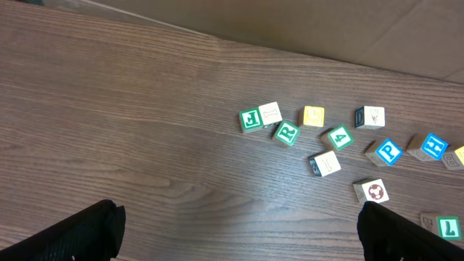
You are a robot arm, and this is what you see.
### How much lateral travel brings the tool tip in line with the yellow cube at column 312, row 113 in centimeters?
Should be 12.0 cm right.

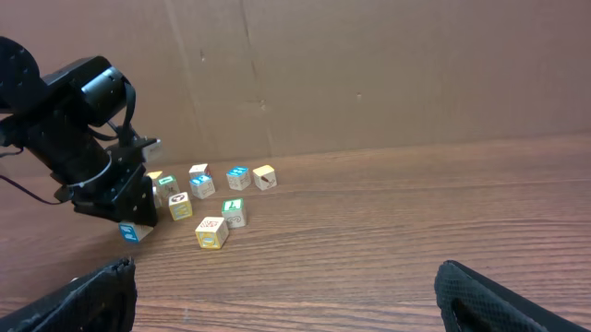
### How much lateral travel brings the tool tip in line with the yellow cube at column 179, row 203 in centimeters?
Should be 18.1 cm left.

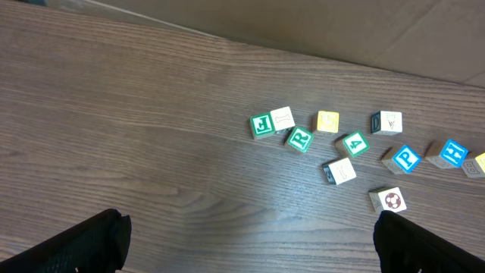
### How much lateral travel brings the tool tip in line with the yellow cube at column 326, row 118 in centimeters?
Should be 12.0 cm right.

